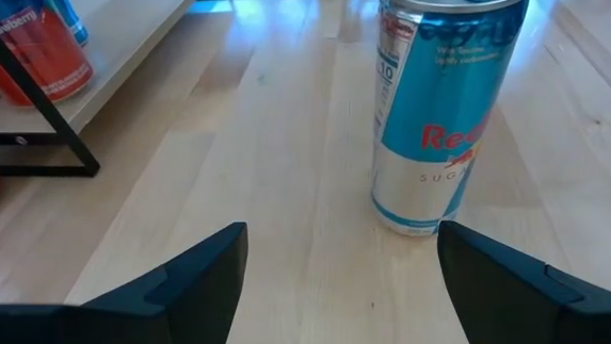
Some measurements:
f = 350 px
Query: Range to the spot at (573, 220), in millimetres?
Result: About 204 millimeters
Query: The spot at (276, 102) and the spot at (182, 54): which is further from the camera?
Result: The spot at (182, 54)
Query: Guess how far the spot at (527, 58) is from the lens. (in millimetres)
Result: About 332 millimeters
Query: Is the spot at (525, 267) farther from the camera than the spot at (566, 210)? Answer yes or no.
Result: No
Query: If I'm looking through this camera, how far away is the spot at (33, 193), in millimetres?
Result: About 264 millimeters
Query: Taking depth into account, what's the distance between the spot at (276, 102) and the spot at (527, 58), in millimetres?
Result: About 246 millimeters
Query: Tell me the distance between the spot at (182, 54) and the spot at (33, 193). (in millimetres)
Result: About 219 millimeters
